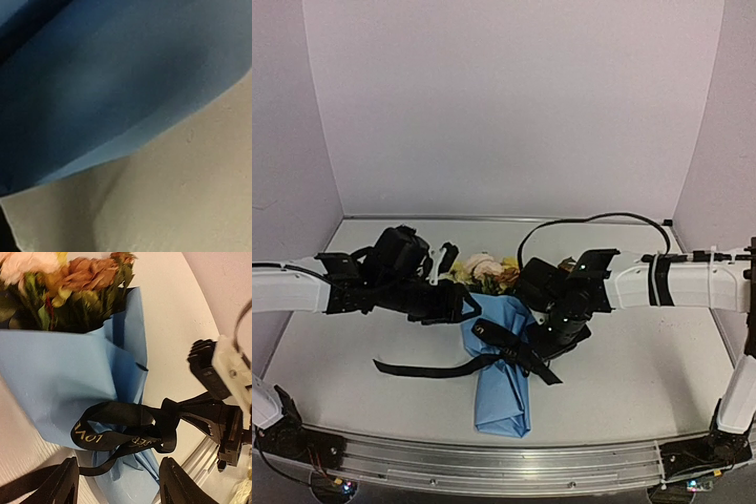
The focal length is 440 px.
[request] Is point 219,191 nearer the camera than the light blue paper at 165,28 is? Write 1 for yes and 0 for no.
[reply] 0
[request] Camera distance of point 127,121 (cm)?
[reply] approximately 11.3 cm
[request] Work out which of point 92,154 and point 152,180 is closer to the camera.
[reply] point 92,154
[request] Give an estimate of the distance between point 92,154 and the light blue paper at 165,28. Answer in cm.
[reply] approximately 3.8 cm
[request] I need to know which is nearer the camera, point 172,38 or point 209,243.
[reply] point 172,38
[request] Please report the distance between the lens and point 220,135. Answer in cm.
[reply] approximately 17.0 cm
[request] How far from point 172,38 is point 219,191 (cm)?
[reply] approximately 8.5 cm
